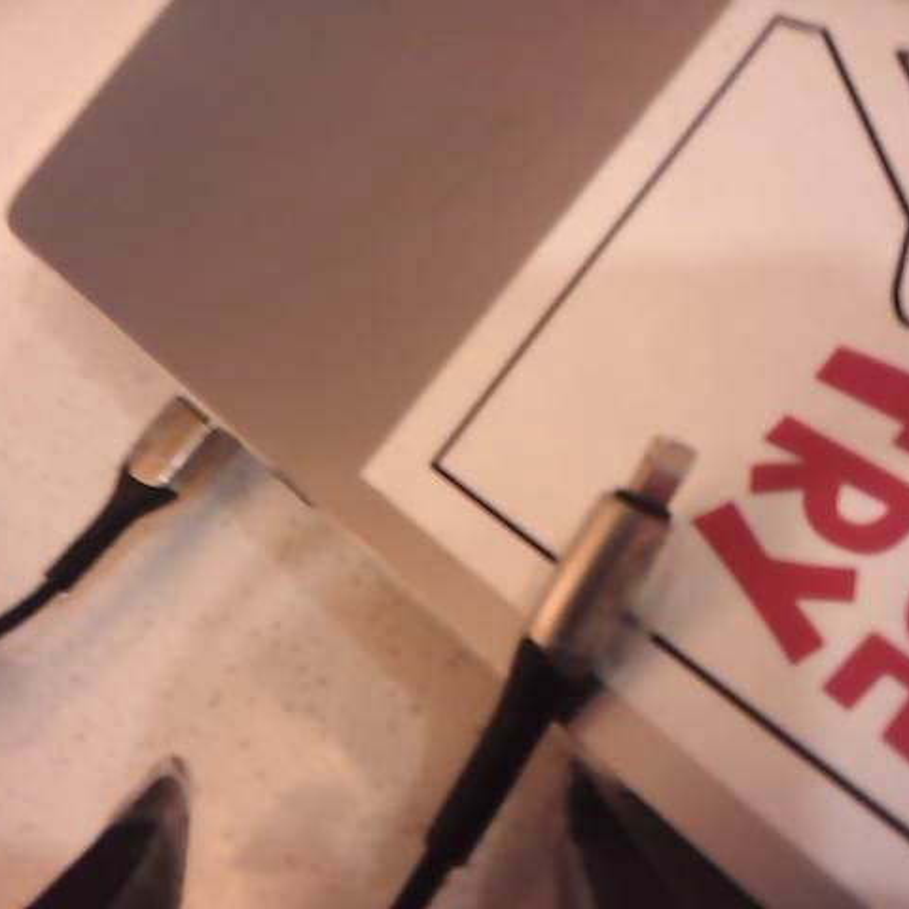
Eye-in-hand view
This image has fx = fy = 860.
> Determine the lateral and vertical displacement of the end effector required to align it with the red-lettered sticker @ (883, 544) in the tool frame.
52 mm right, 30 mm up
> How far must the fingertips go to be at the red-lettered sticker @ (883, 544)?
61 mm
